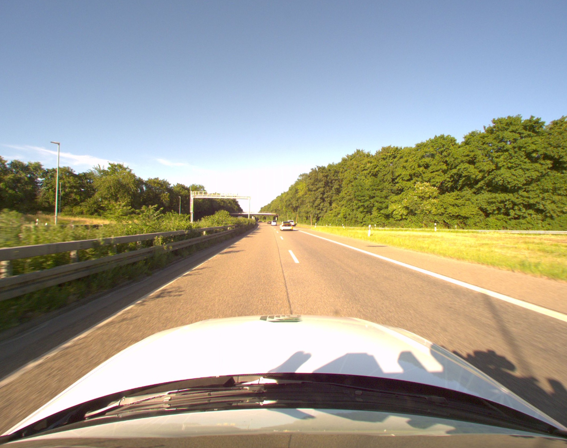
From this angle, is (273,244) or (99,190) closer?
(273,244)

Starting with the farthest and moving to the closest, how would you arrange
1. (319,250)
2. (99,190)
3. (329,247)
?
(99,190) → (329,247) → (319,250)

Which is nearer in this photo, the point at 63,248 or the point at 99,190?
the point at 63,248

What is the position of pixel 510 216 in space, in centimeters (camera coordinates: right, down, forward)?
(2769, -92, 3156)

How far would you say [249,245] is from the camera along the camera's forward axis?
16.0 metres

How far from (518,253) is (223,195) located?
211 feet

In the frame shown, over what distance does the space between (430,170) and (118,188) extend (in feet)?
262

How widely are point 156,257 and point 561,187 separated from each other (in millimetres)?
40861

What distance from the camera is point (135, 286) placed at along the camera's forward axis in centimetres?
598

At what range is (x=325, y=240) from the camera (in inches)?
770

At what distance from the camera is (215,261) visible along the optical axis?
31.6 ft

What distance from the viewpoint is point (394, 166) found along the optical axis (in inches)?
1670

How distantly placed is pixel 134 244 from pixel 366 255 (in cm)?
891

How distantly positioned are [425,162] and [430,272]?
39.4 meters

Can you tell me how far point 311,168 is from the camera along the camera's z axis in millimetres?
63427

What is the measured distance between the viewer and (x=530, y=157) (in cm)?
3007

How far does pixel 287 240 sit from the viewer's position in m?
20.1

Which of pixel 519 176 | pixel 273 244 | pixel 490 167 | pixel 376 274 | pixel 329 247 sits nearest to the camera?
pixel 376 274

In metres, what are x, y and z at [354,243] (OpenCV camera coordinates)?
(4.59, 1.26, 16.60)

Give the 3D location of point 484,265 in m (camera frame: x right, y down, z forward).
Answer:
(6.73, 1.36, 8.69)

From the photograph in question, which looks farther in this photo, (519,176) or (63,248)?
(519,176)

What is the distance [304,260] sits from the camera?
968 cm

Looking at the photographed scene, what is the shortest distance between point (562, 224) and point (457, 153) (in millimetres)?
13944
